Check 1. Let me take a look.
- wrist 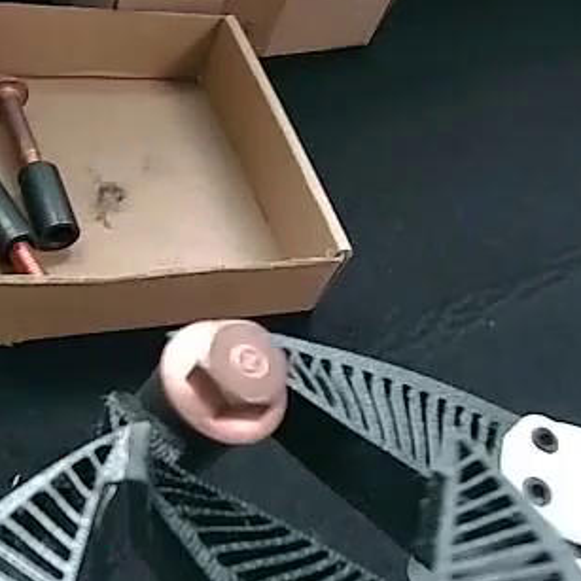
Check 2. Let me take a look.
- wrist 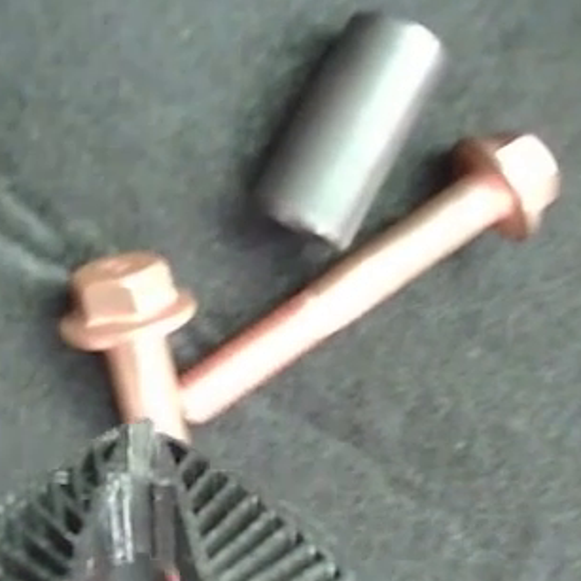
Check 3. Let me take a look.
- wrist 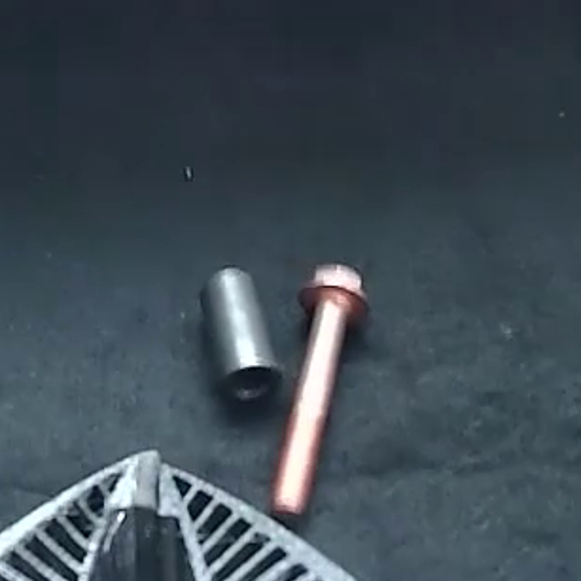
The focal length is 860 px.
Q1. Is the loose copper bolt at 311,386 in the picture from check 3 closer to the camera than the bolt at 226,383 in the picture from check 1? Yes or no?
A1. No.

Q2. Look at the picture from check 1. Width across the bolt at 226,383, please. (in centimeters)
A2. 1.9

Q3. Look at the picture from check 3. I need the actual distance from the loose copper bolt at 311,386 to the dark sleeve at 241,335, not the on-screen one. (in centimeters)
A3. 2.4

